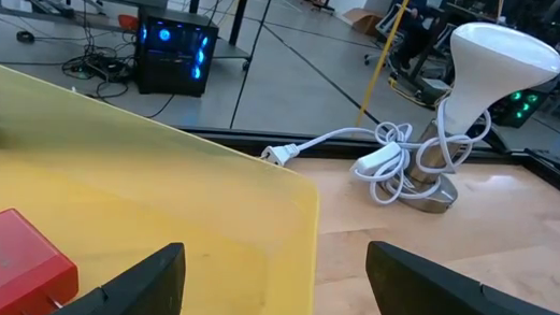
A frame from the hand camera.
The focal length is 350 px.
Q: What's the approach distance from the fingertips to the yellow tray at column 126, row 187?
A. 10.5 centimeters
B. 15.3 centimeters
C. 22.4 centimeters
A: B.
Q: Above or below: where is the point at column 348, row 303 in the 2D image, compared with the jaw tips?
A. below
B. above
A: A.
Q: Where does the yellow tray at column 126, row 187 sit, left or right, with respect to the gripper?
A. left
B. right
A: A.
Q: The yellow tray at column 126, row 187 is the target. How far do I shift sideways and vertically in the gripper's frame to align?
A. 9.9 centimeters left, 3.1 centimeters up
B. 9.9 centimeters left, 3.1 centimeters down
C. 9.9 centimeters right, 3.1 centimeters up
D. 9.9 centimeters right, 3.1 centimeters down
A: B.
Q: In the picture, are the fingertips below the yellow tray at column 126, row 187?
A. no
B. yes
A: B.
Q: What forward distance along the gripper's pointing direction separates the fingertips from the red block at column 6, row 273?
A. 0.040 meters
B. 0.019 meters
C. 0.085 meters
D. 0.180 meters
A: A.
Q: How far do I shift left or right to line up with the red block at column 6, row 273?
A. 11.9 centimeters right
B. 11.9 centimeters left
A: B.
